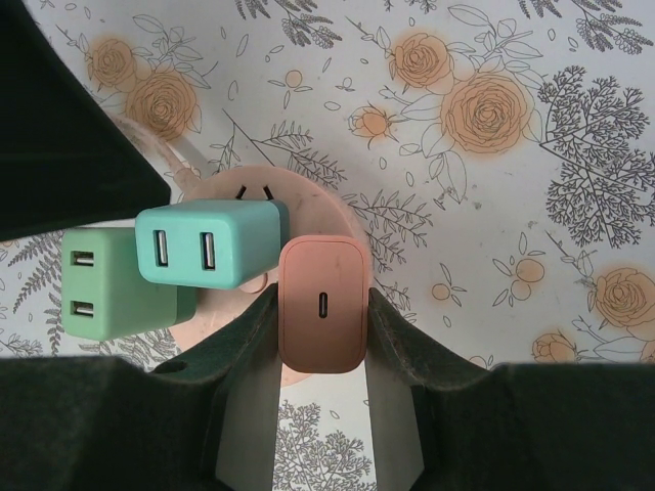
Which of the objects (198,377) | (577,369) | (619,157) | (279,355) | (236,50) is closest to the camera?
(577,369)

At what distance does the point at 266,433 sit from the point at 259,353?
0.093ft

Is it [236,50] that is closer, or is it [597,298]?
[597,298]

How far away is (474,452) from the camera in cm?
4.8

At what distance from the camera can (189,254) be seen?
0.130m

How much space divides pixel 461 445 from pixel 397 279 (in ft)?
0.489

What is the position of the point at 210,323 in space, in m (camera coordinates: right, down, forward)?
(-0.055, 0.037, 0.185)

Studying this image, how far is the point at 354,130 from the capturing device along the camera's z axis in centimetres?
20.4

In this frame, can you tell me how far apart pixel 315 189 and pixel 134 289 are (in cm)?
8.0

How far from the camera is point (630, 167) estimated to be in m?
0.182

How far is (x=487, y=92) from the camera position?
19.3 centimetres

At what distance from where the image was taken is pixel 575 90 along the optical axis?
186mm

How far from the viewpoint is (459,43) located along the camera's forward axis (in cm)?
19.6

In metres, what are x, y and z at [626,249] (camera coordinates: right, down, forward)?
(0.136, 0.002, 0.182)

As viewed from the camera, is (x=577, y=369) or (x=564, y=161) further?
(x=564, y=161)

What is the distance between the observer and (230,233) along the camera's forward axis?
12.6cm

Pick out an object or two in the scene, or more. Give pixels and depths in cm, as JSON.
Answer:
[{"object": "teal plug", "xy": [206, 247], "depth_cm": 12.9}, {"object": "pink plug", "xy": [322, 277], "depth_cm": 12.1}, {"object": "green plug", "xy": [114, 287], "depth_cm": 13.6}]

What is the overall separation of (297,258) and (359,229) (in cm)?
7.5
